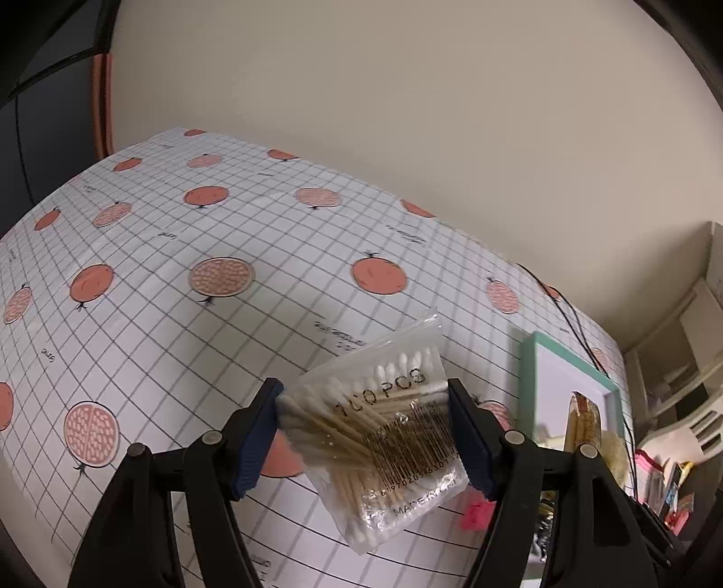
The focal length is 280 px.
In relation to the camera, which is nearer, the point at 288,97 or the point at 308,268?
the point at 308,268

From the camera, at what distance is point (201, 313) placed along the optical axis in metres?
0.238

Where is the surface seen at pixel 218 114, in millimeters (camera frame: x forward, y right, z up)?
(506, -363, 503)

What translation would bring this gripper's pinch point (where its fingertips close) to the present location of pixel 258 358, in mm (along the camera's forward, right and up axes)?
(98, -89, -7)

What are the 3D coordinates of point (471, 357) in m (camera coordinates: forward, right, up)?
(0.294, 0.126, -0.052)

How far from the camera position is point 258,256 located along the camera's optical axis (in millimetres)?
302

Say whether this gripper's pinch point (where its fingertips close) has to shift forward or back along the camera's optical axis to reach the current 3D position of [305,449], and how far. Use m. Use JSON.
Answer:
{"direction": "back", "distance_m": 0.036}

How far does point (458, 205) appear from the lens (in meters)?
0.470

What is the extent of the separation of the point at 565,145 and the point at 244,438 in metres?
0.553

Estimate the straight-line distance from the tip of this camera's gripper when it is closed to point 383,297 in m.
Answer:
0.191

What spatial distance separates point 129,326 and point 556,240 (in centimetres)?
66.0

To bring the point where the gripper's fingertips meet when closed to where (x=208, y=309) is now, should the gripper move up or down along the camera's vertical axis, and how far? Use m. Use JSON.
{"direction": "up", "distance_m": 0.037}

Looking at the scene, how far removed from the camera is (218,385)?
20.4 cm

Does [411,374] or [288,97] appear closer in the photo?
[411,374]

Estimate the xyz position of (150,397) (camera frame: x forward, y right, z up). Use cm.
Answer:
(17.5, -17.5, -7.2)

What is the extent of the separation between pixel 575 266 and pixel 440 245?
30.8cm

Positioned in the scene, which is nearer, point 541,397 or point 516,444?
point 516,444

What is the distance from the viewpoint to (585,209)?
357 millimetres

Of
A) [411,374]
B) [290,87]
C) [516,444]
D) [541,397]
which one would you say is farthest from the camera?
[290,87]

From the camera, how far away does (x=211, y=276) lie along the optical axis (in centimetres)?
26.6

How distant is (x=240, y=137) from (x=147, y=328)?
548 mm

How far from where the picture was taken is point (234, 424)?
0.077 meters

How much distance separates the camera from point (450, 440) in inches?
3.84

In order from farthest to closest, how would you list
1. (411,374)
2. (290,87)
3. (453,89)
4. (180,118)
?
(180,118)
(290,87)
(453,89)
(411,374)

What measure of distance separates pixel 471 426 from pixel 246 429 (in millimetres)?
72

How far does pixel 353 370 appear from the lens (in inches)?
4.16

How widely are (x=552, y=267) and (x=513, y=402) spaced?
34.4 cm
